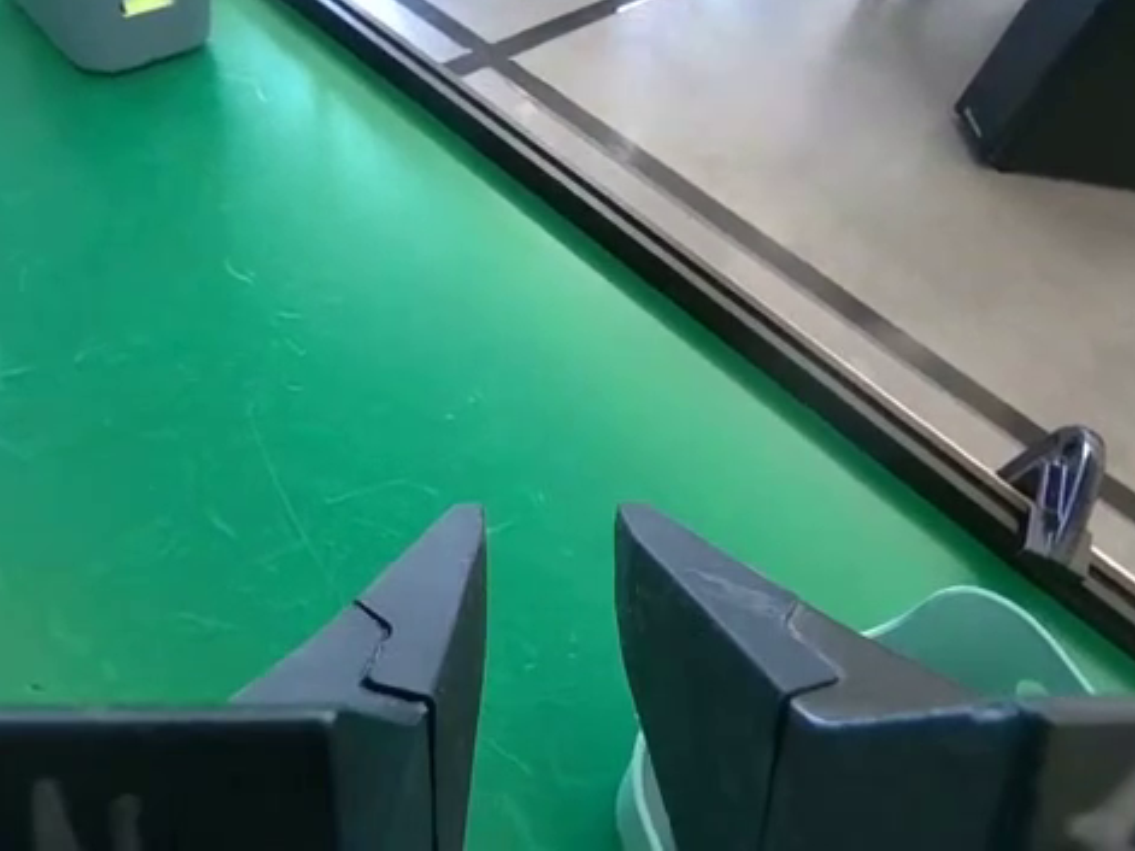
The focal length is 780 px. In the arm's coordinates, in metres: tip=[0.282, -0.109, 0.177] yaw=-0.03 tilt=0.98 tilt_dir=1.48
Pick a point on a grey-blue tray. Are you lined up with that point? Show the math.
Grey-blue tray: at (955, 640)
Where the gripper would land, going straight down: (463, 788)
Offset right in the picture ≈ 0.175 m
Offset up in the picture ≈ 0.045 m
Picture right, in the arm's axes = (cos(yaw), sin(yaw)) = (cos(-0.03), sin(-0.03)) = (1.000, -0.030)
Picture up, in the arm's axes = (-sin(yaw), cos(yaw)) = (0.030, 1.000)
Move = offset right × picture right + offset up × picture up = 0.175 × (1.000, -0.030) + 0.045 × (0.030, 1.000) = (0.176, 0.040) m
Target = tip + move = (0.282, -0.109) + (0.176, 0.040) = (0.458, -0.069) m
Distance to move = √(0.176² + 0.040²) = 0.180 m
Lined up (within 0.02 m)? 0.180 ≥ 0.02, so no
